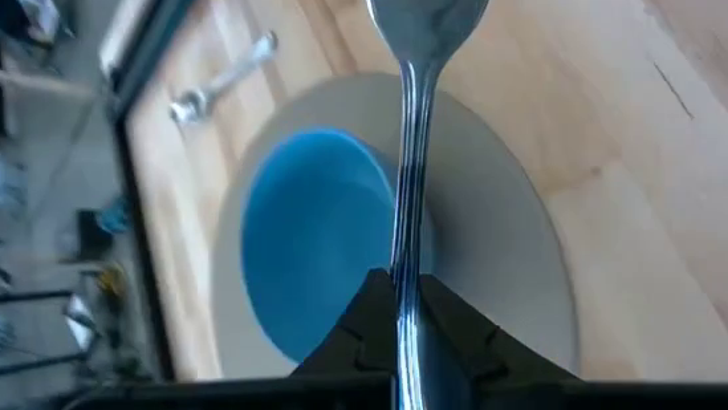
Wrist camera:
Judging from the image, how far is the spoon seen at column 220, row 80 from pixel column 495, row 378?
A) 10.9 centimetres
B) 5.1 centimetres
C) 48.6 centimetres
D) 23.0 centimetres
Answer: C
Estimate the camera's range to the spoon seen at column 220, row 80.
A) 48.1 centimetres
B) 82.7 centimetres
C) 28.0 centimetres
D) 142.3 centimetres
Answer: A
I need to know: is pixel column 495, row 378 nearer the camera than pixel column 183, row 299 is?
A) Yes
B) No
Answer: A
